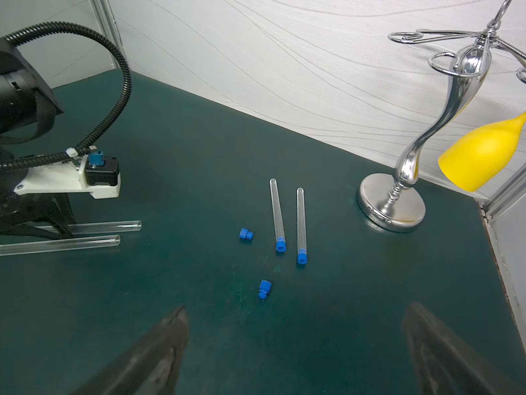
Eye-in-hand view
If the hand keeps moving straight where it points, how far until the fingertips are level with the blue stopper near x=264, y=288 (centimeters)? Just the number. 16.7
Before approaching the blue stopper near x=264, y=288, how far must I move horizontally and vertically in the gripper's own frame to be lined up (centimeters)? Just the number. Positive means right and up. [-4.6, -17.3]
